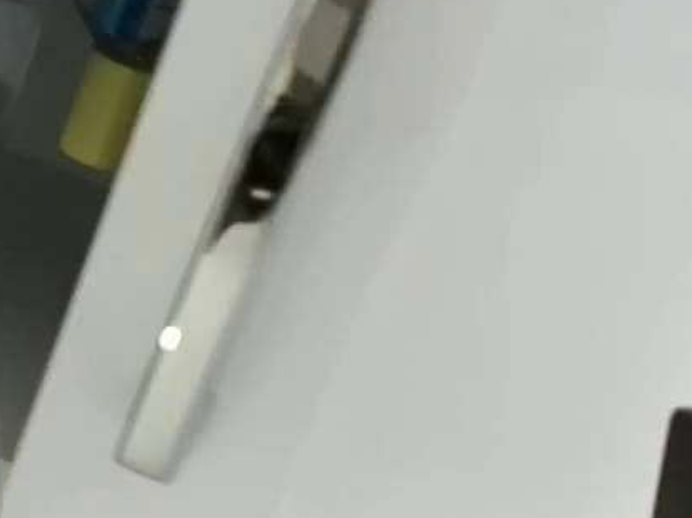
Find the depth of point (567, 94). Close to 9.9 inches.
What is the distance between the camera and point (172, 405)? The depth is 9.8 inches.
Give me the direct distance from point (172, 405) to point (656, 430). About 3.9 inches apart.
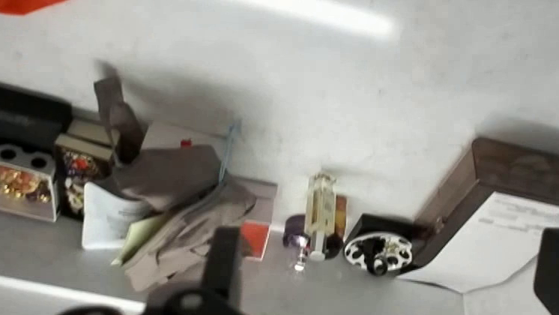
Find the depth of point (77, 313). Close to 4.2 inches.
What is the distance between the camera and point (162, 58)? The depth is 23.1 inches.
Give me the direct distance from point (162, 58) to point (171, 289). About 12.4 inches apart.
